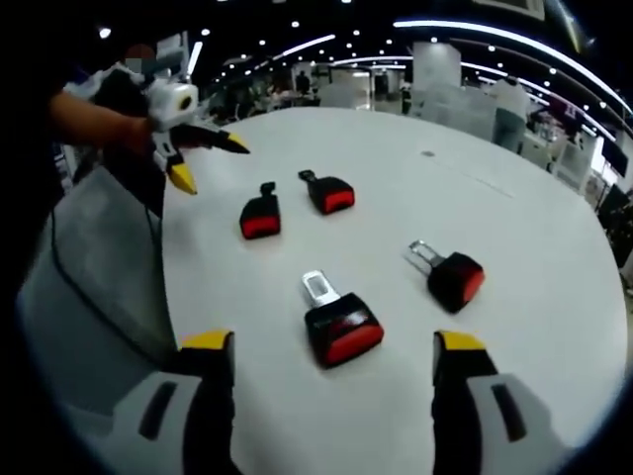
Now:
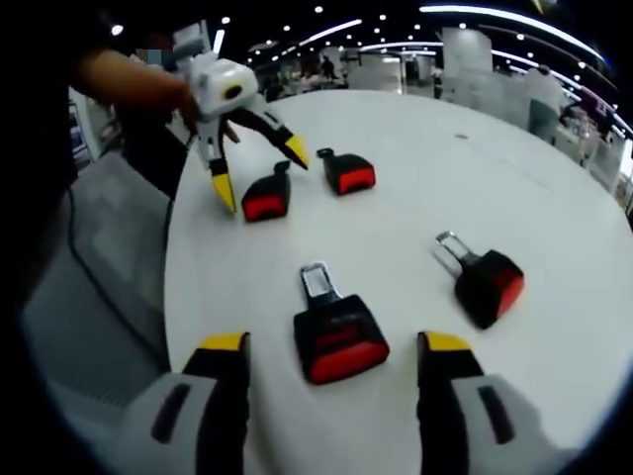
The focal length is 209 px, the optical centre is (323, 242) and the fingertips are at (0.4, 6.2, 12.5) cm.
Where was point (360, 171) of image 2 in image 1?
[343, 193]
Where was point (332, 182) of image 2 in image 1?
[317, 202]
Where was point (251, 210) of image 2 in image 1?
[249, 229]
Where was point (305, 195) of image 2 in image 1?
[293, 214]
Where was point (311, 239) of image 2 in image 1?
[304, 252]
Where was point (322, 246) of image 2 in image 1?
[316, 257]
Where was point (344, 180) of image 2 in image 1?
[329, 201]
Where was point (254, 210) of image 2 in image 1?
[251, 229]
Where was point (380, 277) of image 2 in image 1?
[366, 278]
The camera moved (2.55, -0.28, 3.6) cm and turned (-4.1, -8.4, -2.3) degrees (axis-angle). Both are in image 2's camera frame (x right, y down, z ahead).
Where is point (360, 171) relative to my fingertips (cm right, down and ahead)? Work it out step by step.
Match in image 1: (343, 193)
Lens distortion: too large to triangulate
Depth ~ 22.7 cm
Right of the camera ~ 4.2 cm
Down from the camera ~ -8.1 cm
Offset = (right, down, depth) - fingertips = (4.2, -8.1, 22.7) - (0.4, 6.2, 12.5) = (3.8, -14.3, 10.2) cm
Is that point where the fingertips would close? no
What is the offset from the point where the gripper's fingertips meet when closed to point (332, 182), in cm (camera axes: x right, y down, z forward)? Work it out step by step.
Match in image 1: (317, 202)
Lens distortion: small
With the camera's turn undone = (317, 202) rotated by (4.1, 8.4, 2.3) degrees = (350, 186)
Disparity in x = 350 - 332 = 18 px
Pixels from centre = 350 - 323 = 27 px
Depth = (focal length * move right - pixels from centre * move ahead) / disparity = (209 * 2.55 - 27 * 3.6) / 18 = (532.95 - 97.2) / 18 = 435.75 / 18 = 24.2 cm
Right of the camera ~ 1.1 cm
Down from the camera ~ -7.2 cm
Offset = (right, down, depth) - fingertips = (1.1, -7.2, 24.2) - (0.4, 6.2, 12.5) = (0.7, -13.4, 11.7) cm
Is that point where the fingertips would close? no
